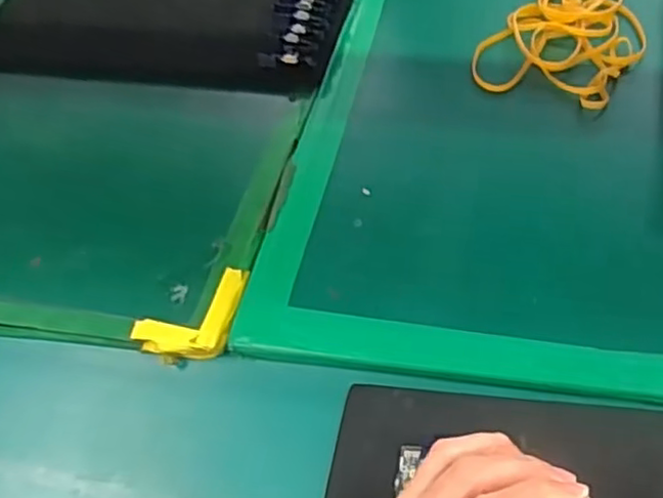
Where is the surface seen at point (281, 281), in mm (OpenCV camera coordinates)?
(-31, 23, 487)

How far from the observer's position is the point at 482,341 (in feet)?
1.410

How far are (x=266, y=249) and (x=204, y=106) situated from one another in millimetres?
190

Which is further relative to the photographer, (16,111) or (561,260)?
(16,111)

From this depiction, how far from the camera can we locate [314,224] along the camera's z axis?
0.506 meters

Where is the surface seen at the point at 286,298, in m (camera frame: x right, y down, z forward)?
(-0.027, 0.034, 0.478)

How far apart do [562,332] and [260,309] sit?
0.691ft

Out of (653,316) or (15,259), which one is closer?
(653,316)

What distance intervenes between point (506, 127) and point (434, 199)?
89mm

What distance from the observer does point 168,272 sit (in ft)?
1.702

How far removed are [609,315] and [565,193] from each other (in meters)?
0.102

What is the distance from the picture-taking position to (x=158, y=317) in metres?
0.503

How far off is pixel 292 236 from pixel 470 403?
0.184 metres

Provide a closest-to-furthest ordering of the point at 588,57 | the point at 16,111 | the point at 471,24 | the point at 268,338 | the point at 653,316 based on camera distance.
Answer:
the point at 653,316
the point at 268,338
the point at 588,57
the point at 471,24
the point at 16,111

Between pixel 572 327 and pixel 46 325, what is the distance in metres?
0.371

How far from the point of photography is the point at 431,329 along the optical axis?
440mm

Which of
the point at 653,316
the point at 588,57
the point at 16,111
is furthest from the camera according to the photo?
the point at 16,111

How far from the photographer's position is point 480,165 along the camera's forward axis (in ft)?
1.631

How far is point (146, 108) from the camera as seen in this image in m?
0.627

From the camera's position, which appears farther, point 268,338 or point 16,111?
point 16,111

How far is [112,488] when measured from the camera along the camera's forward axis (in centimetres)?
46.3

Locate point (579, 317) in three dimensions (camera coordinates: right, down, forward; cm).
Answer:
(16.9, 4.7, 41.9)

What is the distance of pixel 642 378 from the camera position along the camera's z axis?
0.393 meters
